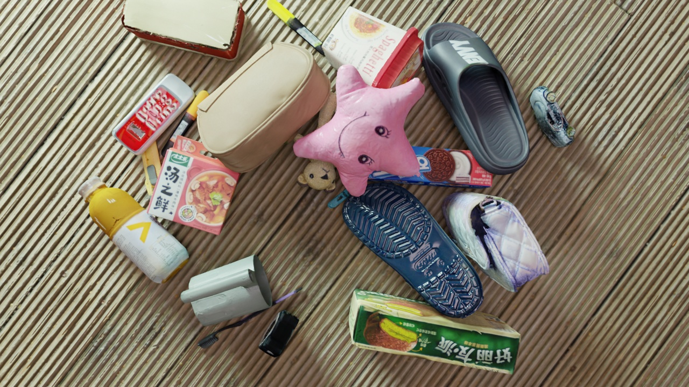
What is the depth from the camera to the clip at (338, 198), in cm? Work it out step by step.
Edge pixels: (328, 207), (348, 192)
True size parallel to the image plane ~ 4.0 cm
Size in pixels = sqrt((348 - 328)**2 + (207 - 192)**2) = 25 px
Focal length ~ 490 px
Distance = focal length * true size / size in pixels = 490 * 4.0 / 25 = 78.4 cm
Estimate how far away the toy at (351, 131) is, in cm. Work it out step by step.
Edge pixels: (293, 151), (414, 151)
True size parallel to the image plane ~ 17.0 cm
Size in pixels = 414 - 293 = 121 px
Distance = focal length * true size / size in pixels = 490 * 17.0 / 121 = 68.8 cm
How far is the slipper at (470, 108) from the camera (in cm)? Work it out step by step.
Edge pixels: (434, 23), (520, 168)
True size parallel to the image plane ~ 25.3 cm
Size in pixels = sqrt((520 - 434)**2 + (168 - 23)**2) = 169 px
Distance = focal length * true size / size in pixels = 490 * 25.3 / 169 = 73.4 cm
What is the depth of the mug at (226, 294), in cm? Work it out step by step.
Edge pixels: (182, 301), (265, 272)
True size parallel to the image plane ~ 13.1 cm
Size in pixels = sqrt((265 - 182)**2 + (301 - 272)**2) = 88 px
Distance = focal length * true size / size in pixels = 490 * 13.1 / 88 = 72.9 cm
